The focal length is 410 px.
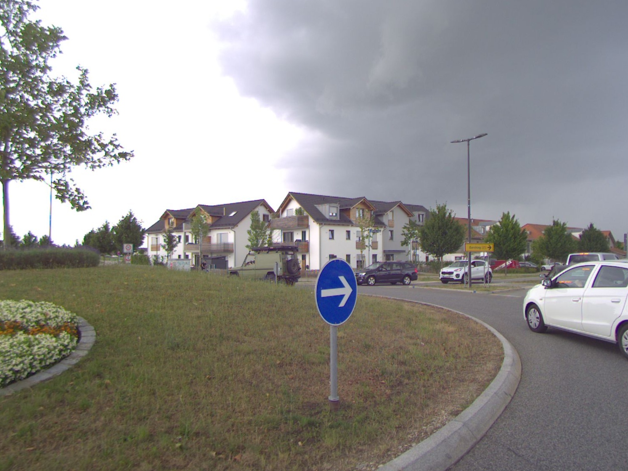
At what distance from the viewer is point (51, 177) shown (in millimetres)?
10552

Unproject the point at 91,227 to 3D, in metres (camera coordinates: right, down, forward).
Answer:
(-35.06, -1.24, 63.63)

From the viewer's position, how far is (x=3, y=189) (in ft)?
35.0

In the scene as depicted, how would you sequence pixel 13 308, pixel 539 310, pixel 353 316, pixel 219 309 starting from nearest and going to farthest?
pixel 13 308
pixel 219 309
pixel 353 316
pixel 539 310

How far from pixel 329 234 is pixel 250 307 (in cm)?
4515

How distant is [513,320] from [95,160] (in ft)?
39.4

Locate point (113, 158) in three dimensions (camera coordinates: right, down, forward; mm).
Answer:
(-5860, -2157, 11886)

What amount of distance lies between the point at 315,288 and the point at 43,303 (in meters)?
4.30

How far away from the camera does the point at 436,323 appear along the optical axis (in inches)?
337

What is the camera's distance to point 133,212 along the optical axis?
41817 millimetres

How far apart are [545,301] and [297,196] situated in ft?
148

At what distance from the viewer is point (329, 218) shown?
50080mm

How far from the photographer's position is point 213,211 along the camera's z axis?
5927 centimetres

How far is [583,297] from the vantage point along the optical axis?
717 cm

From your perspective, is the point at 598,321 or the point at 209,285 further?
the point at 209,285

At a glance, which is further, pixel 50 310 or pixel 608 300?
pixel 608 300

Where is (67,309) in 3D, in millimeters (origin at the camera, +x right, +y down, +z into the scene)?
(-3419, 985, 5569)

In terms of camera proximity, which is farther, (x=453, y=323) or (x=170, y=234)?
(x=170, y=234)

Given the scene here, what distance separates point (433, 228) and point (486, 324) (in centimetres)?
3191

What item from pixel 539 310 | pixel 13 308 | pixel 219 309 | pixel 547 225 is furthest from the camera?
pixel 547 225

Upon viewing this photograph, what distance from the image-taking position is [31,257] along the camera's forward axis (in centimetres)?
936

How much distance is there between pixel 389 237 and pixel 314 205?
40.2 feet

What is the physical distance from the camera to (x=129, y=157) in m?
12.7
